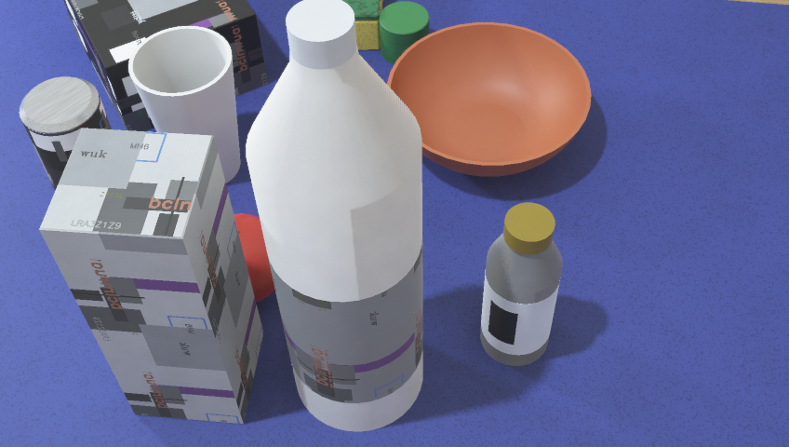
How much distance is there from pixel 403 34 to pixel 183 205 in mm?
382

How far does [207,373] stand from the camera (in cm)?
58.8

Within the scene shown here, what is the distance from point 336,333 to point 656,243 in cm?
29.9

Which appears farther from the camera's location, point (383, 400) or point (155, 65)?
point (155, 65)

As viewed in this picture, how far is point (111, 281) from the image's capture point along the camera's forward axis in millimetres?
517

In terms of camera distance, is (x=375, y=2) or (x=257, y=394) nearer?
(x=257, y=394)

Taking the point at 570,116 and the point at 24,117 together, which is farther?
the point at 570,116

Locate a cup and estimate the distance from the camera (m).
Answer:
[184,71], 0.742 m

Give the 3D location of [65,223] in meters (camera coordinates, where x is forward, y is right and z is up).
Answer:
(0.486, -0.167, 0.000)

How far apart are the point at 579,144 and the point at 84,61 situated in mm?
446

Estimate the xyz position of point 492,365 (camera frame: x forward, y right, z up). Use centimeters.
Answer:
(66.2, 6.8, -9.8)

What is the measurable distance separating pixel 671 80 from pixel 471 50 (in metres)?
0.18

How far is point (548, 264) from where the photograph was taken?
586 millimetres

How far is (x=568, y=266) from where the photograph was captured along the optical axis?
2.335 feet

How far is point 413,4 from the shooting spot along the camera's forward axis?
33.25 inches

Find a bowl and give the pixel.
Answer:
(491,97)

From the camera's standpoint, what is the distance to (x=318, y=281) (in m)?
0.50

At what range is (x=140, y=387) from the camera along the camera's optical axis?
61.3 cm

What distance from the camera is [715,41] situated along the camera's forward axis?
86.0 cm
